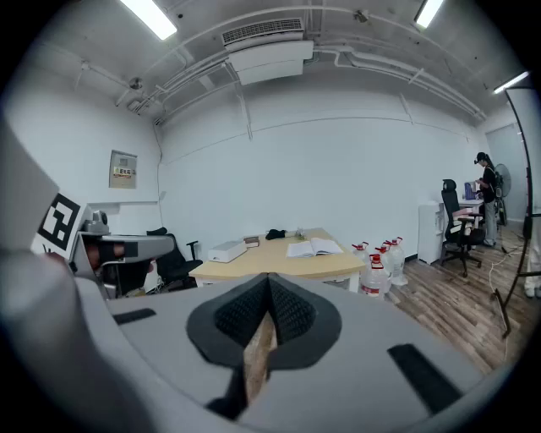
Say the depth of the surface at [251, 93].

152.5 cm

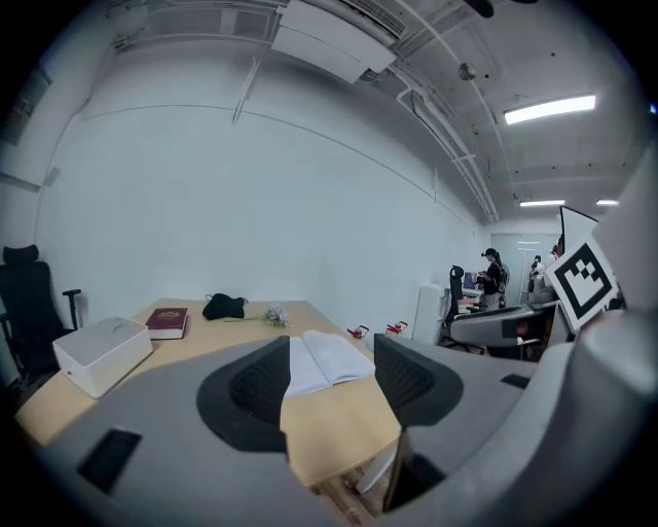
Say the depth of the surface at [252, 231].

93.6 cm

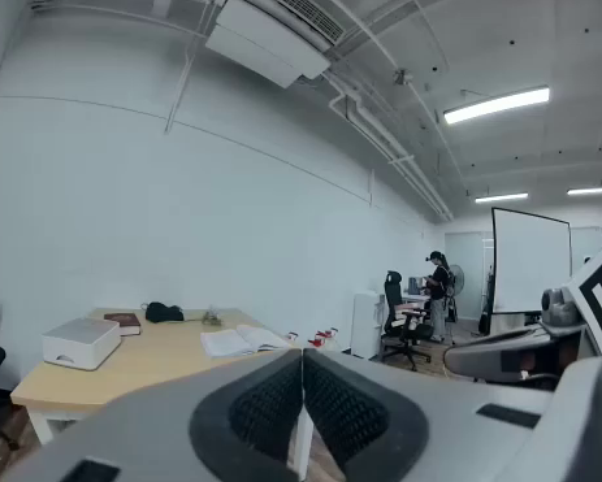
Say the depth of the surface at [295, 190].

193.9 cm

